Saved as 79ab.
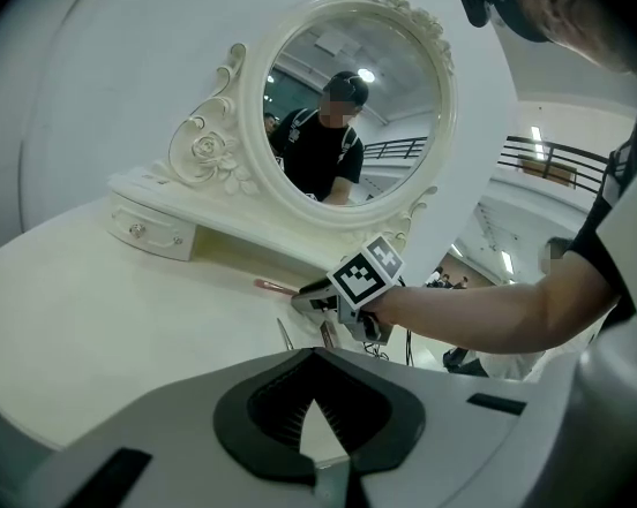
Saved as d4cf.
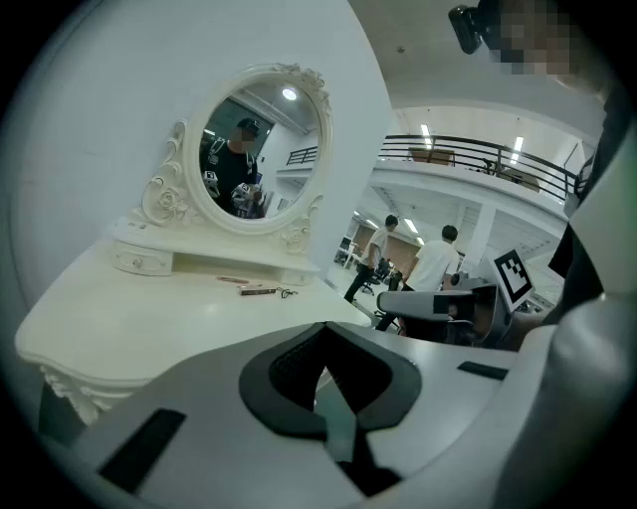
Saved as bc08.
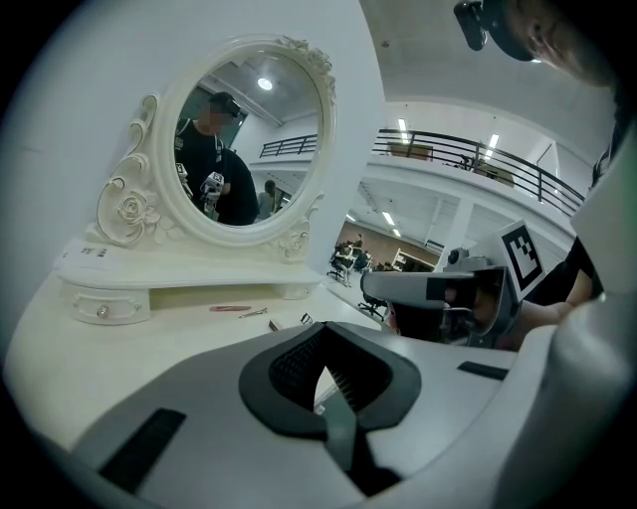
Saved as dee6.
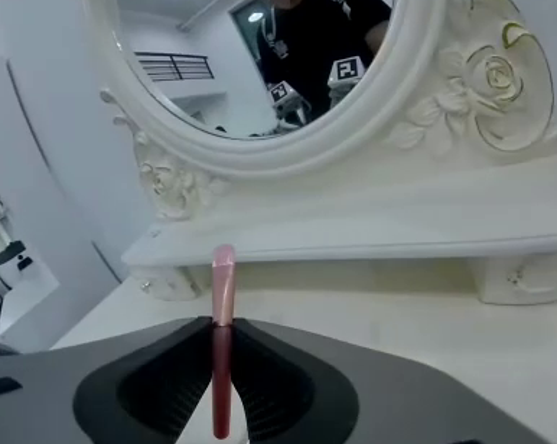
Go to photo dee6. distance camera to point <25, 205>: 20.6 in
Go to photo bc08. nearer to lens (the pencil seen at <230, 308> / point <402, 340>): point <402, 340>
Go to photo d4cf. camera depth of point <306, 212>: 26.5 in
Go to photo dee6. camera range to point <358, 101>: 8.8 in
